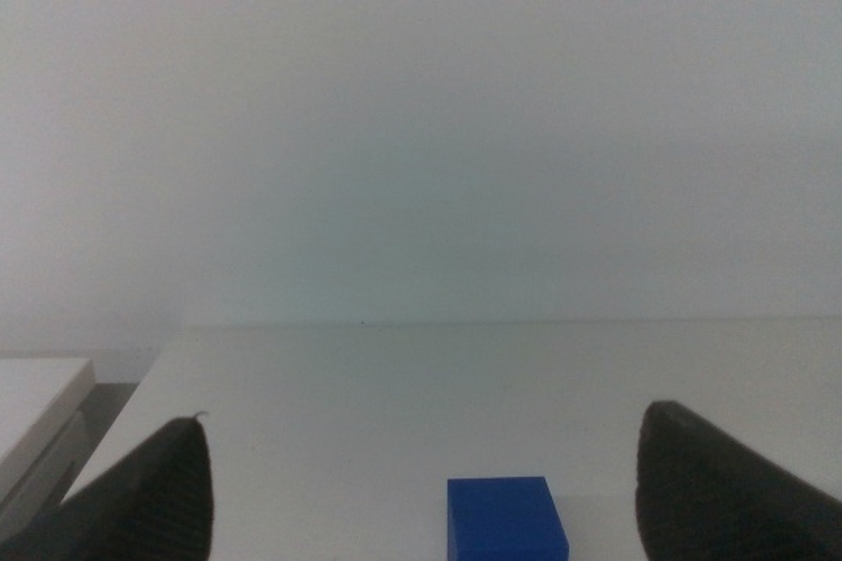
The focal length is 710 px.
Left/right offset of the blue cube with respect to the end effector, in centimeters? Right 4.5 cm
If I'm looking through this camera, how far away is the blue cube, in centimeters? 33.1 cm
